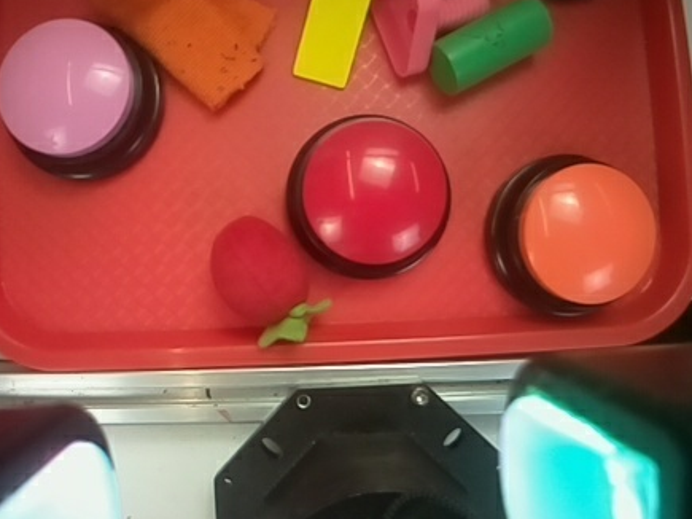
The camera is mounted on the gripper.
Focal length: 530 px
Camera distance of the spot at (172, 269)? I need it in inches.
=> 11.0 in
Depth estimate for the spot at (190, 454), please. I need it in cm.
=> 27.5 cm
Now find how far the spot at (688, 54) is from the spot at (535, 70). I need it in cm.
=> 8.8 cm
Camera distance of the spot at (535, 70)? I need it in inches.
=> 11.7 in
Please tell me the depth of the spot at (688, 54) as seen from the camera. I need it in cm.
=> 29.2 cm
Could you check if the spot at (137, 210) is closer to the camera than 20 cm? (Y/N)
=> N
